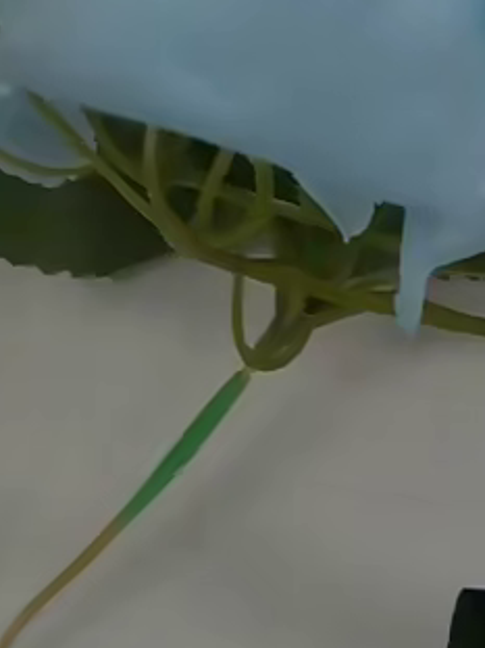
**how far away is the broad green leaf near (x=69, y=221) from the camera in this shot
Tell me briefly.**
About 16.2 cm from the camera.

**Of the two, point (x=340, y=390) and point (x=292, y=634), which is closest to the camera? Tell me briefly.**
Going with point (x=340, y=390).

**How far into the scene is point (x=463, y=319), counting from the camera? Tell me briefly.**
About 15.3 cm from the camera.

